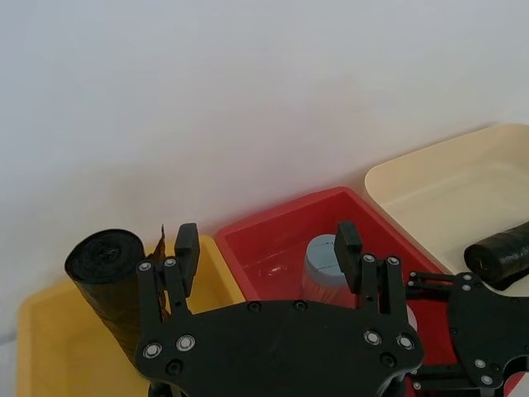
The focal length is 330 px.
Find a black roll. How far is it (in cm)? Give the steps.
Position in the image: (500, 254)
Edges: (494, 235), (513, 283)
Size in pixels = sqrt((513 - 494)^2 + (283 - 235)^2) = 52 px
Physical size ≈ 6.3 cm
Depth = focal length * physical size / size in pixels = 330 * 6.3 / 52 = 40.0 cm
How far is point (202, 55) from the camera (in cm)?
26.4
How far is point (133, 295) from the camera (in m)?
0.21
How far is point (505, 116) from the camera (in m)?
0.55
